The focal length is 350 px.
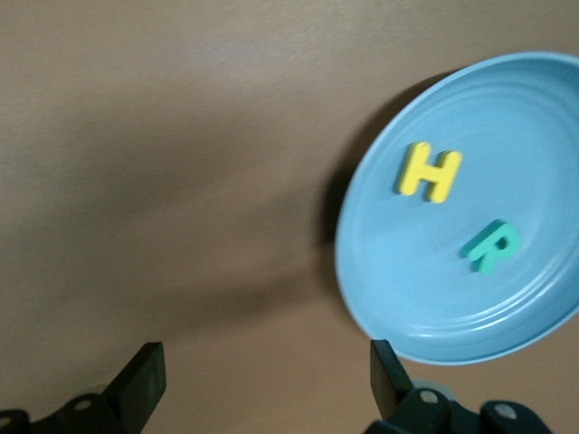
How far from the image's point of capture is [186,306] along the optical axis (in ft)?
0.724

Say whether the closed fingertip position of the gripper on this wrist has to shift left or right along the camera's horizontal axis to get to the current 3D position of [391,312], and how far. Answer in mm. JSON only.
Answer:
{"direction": "right", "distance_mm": 78}

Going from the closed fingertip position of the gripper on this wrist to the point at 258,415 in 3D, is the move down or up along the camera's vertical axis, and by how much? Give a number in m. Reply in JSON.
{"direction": "down", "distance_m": 0.089}

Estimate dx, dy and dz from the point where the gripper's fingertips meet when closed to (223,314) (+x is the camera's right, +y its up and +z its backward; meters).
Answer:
(-0.033, -0.002, -0.063)

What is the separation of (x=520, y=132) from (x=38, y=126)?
267 mm

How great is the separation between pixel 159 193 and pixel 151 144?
2.7 centimetres

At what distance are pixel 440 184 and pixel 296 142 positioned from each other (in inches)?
3.47

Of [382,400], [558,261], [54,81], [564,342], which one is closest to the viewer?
[382,400]

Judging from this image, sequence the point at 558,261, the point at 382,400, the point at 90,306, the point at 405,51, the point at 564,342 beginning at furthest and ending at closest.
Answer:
the point at 564,342 > the point at 558,261 > the point at 90,306 > the point at 405,51 > the point at 382,400

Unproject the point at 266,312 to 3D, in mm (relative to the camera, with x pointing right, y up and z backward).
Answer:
(-16, -62, -231)

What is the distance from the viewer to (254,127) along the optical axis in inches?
7.46

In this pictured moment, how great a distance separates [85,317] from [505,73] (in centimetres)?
27.8

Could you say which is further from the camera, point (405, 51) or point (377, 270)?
point (377, 270)

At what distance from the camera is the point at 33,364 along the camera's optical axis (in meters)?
0.218

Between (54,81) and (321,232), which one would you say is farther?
(321,232)

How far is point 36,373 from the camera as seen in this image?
0.724ft

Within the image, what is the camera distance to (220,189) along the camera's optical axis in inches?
7.80

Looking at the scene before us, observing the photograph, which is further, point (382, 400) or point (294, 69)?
point (294, 69)

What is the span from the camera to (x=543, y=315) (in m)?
0.244

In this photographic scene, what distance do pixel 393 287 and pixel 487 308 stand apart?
7.8cm

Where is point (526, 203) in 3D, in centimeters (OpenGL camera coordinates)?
(15.4, 1.0, -22.8)

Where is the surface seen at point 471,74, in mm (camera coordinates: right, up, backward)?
(91, 73, -175)

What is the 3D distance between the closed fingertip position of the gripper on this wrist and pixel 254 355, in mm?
87

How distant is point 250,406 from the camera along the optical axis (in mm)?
257

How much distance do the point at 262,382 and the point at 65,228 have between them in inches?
6.47

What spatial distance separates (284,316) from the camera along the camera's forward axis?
234 mm

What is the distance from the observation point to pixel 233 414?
0.845 feet
